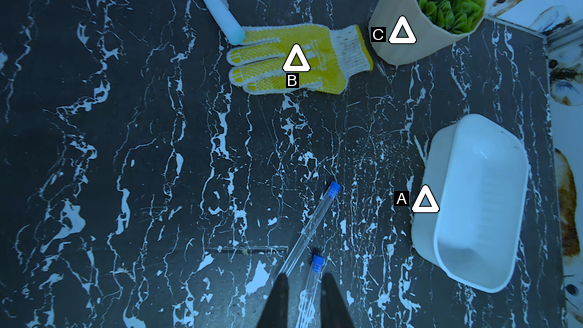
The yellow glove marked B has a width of 10 cm.
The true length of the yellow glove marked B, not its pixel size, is 23 cm.
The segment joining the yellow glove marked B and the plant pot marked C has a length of 16 cm.
